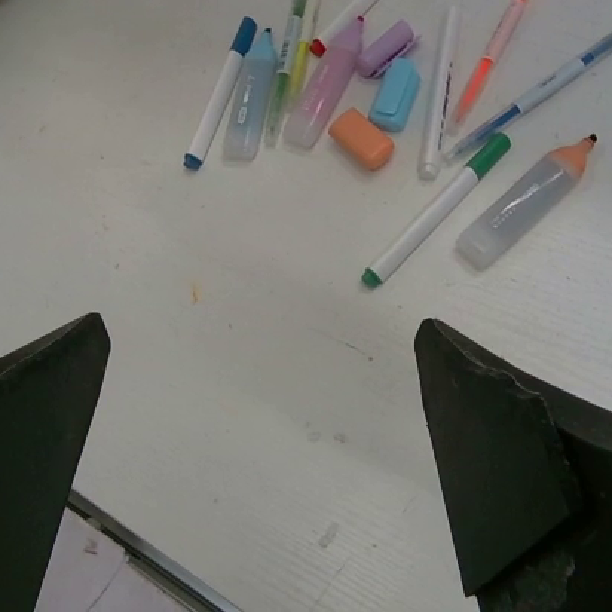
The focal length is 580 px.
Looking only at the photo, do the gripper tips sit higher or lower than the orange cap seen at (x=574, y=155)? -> Lower
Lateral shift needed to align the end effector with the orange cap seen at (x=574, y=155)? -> Right: 0.171 m
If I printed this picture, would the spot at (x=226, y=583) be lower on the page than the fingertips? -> Yes
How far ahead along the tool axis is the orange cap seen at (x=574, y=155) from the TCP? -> Roughly 0.179 m
